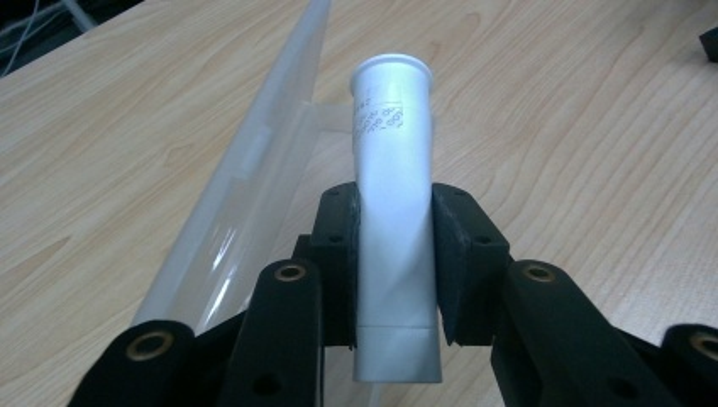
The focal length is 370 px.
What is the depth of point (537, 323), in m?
0.060
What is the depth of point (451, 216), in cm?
8.7
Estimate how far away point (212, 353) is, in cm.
6.6
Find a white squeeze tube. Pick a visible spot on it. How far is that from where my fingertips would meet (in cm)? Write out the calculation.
Where the fingertips would meet: pixel (390, 228), depth ≈ 11.4 cm
White squeeze tube: pixel (390, 111), depth ≈ 10.9 cm
Forward = object depth - fingertip depth = 10.9 - 11.4 = -0.5 cm
Right of the fingertips ≈ 0.0 cm
Down from the fingertips ≈ -3.5 cm
Distance = sqrt(forward^2 + right^2 + down^2) = sqrt((-0.5)^2 + 0.0^2 + (-3.5)^2) = 3.5 cm
